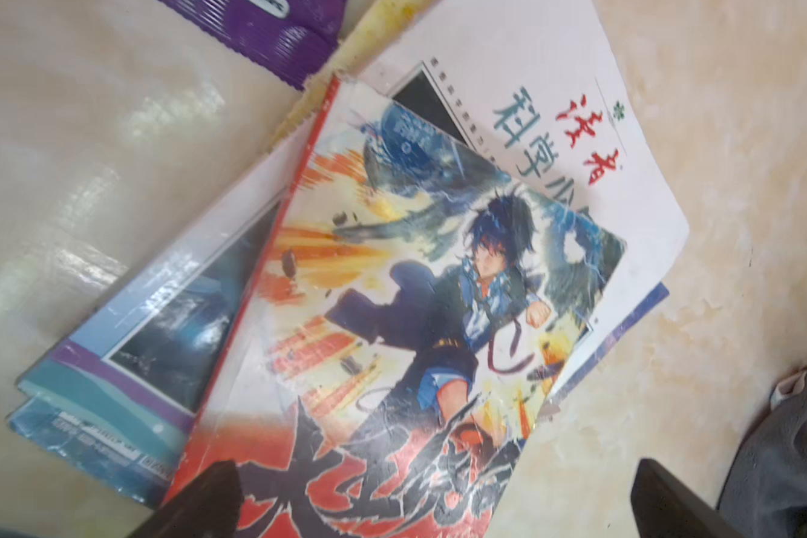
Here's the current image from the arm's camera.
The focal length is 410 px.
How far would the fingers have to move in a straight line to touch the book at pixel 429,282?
about 3.2 inches

